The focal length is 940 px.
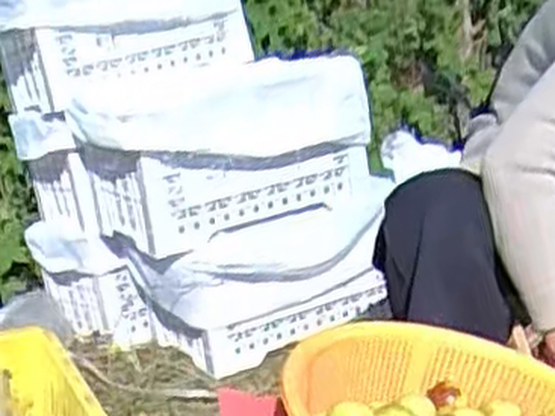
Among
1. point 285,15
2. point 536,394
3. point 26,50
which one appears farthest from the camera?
point 285,15

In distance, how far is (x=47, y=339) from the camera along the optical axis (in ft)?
3.448

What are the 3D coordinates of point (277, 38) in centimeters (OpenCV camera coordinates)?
(-0.3, -39.1, 224.7)

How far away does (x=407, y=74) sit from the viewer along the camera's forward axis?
2.600 meters

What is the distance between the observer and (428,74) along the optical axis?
2704 mm

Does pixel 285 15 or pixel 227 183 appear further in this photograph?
pixel 285 15

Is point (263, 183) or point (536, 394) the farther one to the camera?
point (263, 183)

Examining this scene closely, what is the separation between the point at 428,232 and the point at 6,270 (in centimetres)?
111.7

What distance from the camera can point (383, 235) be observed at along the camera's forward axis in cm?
113.1

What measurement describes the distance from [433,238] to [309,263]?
0.504m

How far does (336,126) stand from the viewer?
1589 mm

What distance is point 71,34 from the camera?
1.618 metres

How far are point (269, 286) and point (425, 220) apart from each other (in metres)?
0.506

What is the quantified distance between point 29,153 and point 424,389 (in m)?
1.282

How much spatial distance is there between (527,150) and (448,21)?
5.290 ft

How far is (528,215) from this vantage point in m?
1.123

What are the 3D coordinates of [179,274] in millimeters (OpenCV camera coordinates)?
(-156, 105, 1487)

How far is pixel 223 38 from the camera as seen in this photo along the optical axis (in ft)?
6.060

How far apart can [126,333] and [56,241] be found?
23.7 cm

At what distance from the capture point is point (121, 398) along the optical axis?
1.472 meters

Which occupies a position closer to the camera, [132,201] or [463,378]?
[463,378]

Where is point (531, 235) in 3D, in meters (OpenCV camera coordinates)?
(0.289, 0.033, 1.117)

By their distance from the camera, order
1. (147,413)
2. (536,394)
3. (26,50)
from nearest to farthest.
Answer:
(536,394), (147,413), (26,50)
